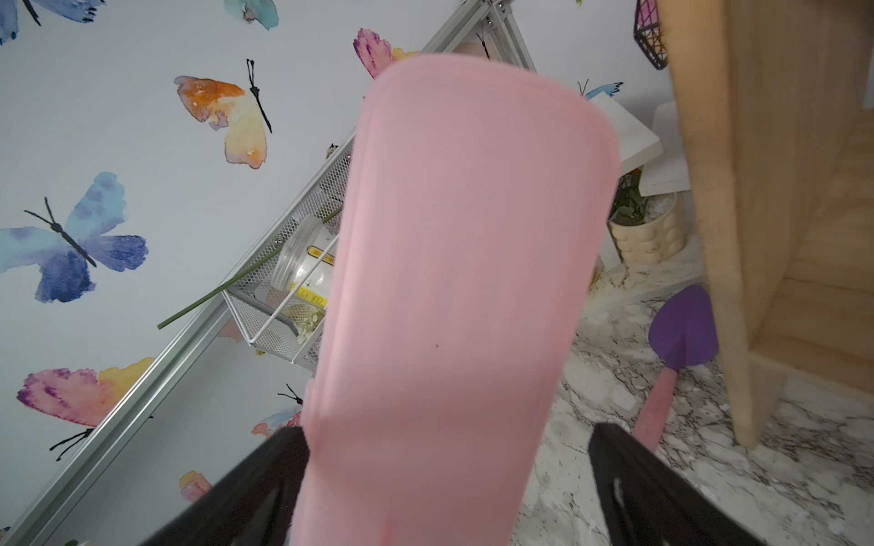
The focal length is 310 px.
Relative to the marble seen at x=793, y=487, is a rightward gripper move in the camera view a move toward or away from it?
toward
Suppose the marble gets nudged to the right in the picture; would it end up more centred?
no
